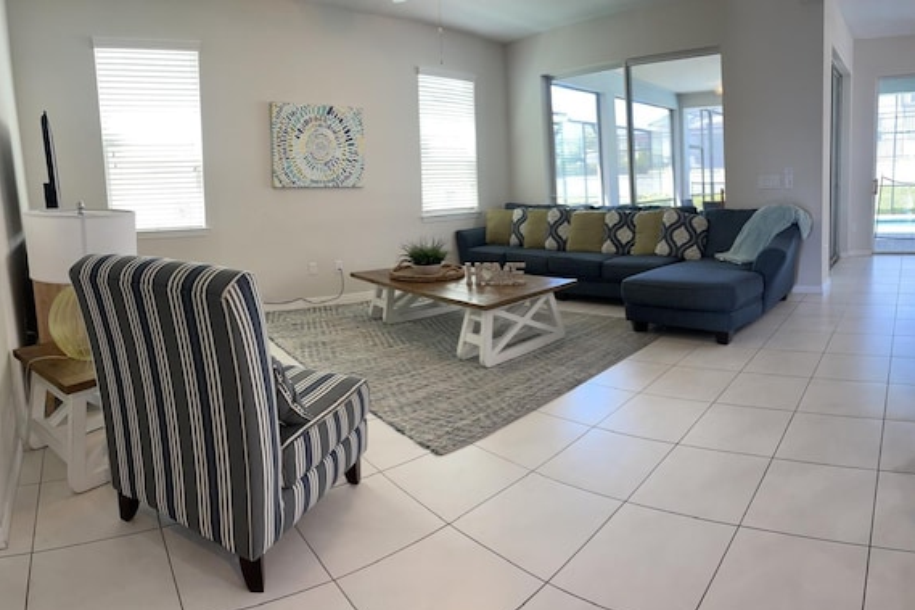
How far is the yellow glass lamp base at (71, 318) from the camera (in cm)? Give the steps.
Edges: (64, 286), (82, 360)
Real size ≈ 30.9 cm
Size in pixels = √((82 - 64)² + (360 - 286)²) = 76 px
Focal length ≈ 640 px
Depth = focal length × real size / size in pixels = 640 × 30.9 / 76 = 260.2 cm
